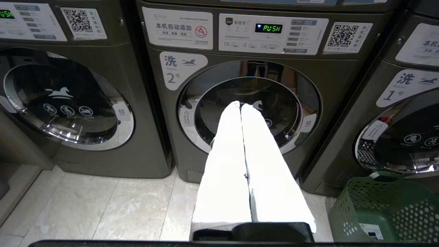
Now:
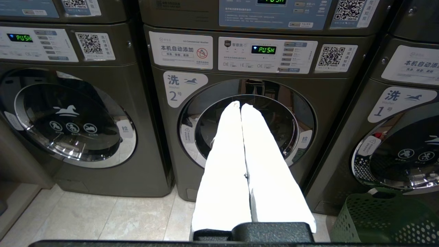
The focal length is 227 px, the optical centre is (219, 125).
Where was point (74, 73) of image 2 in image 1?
[63, 53]
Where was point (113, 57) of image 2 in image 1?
[104, 36]
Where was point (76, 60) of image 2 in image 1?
[65, 39]
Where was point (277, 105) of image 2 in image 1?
[280, 87]
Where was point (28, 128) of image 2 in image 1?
[21, 111]
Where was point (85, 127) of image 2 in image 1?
[80, 110]
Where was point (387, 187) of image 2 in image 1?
[389, 171]
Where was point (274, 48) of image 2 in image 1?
[280, 26]
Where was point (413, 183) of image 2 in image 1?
[416, 167]
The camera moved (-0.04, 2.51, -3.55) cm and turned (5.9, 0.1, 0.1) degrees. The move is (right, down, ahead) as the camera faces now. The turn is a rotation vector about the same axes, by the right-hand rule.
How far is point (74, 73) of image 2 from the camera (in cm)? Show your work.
Match in image 1: (63, 53)
Lens distortion: small
Without the rotation = (63, 53) rotated by (-5.9, -0.1, -0.1) degrees = (66, 78)
Disparity in x = 66 − 74 = -8 px, too small to triangulate
Estimated depth ≈ 75.8 cm
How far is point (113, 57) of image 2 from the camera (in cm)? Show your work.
Match in image 1: (104, 36)
Lens distortion: small
Without the rotation = (104, 36) rotated by (-5.9, -0.1, -0.1) degrees = (107, 62)
Disparity in x = 107 − 113 = -6 px, too small to triangulate
Estimated depth ≈ 71.9 cm
